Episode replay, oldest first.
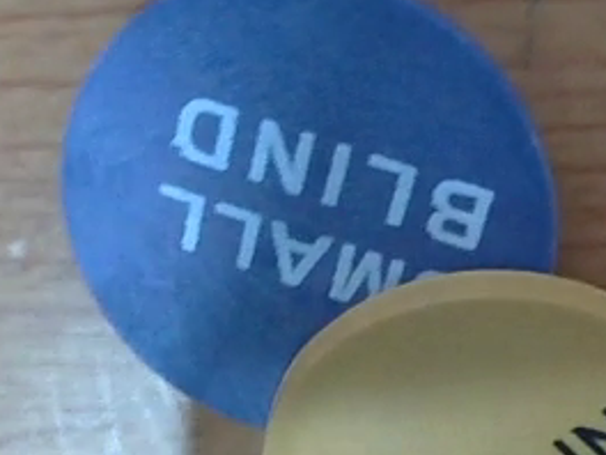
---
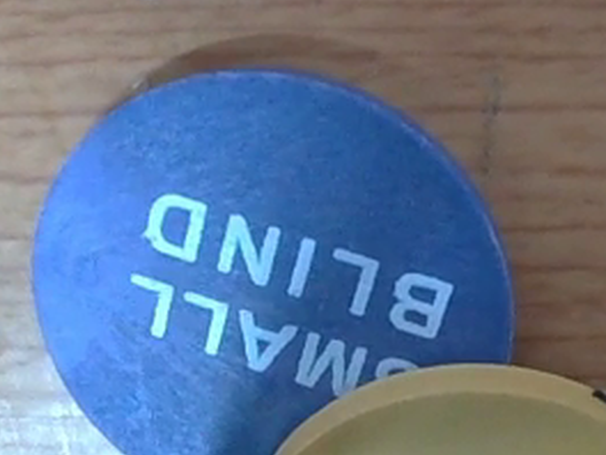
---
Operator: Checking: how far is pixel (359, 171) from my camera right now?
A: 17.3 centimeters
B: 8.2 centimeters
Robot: B
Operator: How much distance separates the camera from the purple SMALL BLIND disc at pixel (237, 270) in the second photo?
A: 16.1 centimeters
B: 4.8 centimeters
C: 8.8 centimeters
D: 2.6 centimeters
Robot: C
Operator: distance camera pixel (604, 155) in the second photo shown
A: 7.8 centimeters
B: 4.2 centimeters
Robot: A
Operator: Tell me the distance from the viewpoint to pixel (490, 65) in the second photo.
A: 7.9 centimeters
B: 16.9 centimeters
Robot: A
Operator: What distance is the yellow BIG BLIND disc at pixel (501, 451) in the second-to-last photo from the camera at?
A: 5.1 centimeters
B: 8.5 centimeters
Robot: B
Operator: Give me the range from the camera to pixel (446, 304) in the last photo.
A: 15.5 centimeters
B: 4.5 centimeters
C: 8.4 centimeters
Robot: C
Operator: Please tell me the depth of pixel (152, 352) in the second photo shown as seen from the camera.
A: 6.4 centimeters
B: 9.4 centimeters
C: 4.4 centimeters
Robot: B
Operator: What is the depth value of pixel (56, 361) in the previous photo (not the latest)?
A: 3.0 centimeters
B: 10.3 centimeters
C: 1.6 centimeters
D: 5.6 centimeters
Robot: B
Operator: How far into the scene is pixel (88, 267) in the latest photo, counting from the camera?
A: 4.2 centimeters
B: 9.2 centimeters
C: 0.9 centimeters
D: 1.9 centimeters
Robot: B
